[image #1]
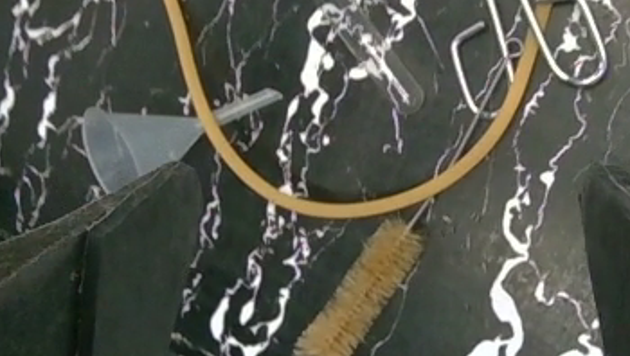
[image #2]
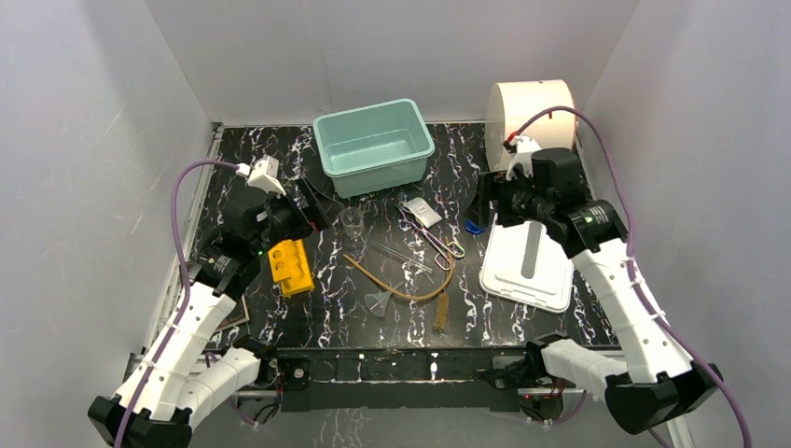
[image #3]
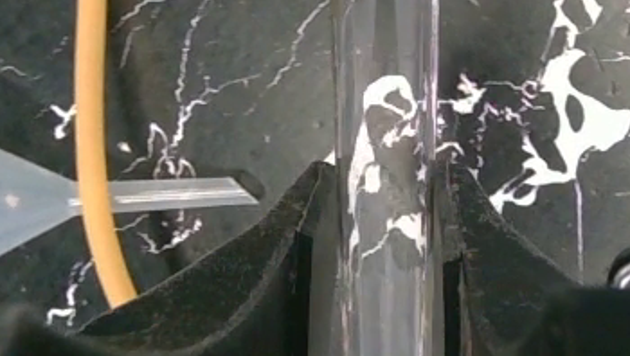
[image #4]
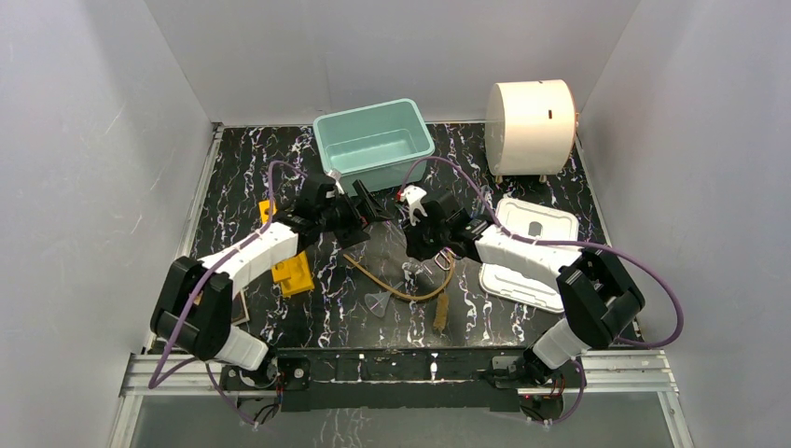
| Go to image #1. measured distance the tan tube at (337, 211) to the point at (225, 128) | 9.1 cm |
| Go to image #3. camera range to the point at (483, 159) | 20.9 cm |
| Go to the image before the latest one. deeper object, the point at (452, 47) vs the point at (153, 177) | the point at (153, 177) |
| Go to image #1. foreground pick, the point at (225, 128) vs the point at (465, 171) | the point at (465, 171) |
